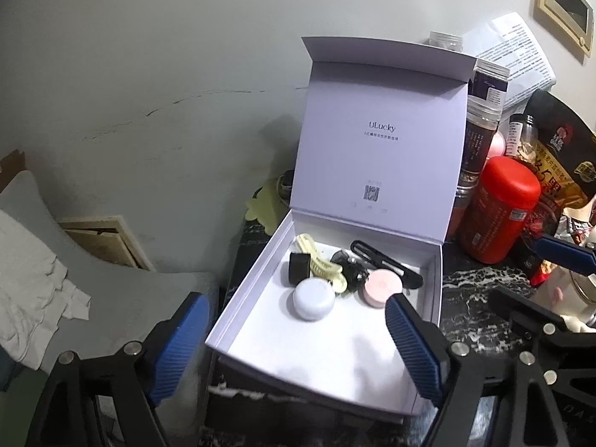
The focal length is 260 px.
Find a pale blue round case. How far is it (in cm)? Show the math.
Pixel: (313, 300)
Edges: (292, 299), (335, 299)
Apparent size = 335 - 292 = 43 px
Physical size ≈ 5.2 cm
Depth = focal length · physical size / apparent size = 260 · 5.2 / 43 = 31.4 cm
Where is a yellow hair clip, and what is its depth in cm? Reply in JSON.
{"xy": [321, 264], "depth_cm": 34.9}
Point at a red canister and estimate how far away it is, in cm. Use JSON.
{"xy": [499, 209], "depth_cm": 28.3}
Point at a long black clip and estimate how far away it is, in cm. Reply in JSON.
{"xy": [385, 262], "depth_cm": 34.7}
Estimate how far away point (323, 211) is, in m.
0.365
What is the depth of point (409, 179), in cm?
31.4
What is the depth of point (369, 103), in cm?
31.6
